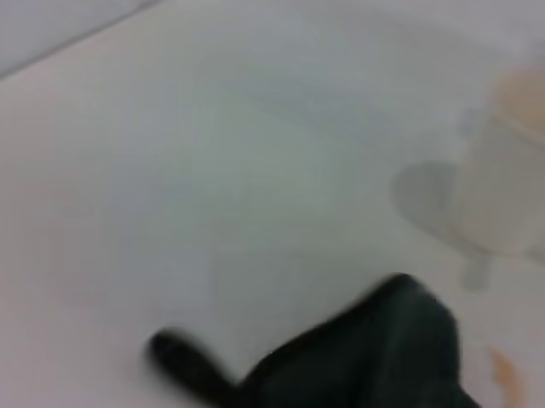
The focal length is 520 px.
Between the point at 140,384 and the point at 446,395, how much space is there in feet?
0.414

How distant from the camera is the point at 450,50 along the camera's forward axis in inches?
18.16

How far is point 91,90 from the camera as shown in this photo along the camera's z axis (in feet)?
1.175

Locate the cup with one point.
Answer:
(501, 186)

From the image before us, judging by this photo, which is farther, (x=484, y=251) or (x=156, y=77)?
(x=156, y=77)

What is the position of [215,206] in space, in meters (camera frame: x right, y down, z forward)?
(-0.029, 0.000, 0.291)

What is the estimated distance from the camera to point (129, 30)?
1.396 ft

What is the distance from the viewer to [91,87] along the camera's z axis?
14.20 inches

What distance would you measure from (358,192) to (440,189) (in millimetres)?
53

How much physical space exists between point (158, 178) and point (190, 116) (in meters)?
0.067

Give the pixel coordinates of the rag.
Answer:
(375, 356)

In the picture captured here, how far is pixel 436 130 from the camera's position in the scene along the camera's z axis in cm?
36.8

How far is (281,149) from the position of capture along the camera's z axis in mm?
335

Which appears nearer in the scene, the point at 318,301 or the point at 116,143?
the point at 318,301

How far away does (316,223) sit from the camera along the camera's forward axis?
11.38 inches

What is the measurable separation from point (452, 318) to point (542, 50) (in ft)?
1.142

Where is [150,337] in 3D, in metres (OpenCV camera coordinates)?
(-0.051, 0.058, 0.228)

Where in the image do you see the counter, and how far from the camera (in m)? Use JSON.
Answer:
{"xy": [171, 171], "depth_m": 0.308}

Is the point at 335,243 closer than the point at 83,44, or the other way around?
the point at 335,243

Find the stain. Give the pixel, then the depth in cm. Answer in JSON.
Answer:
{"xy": [503, 374], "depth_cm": 23.4}

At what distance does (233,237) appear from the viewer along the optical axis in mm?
275
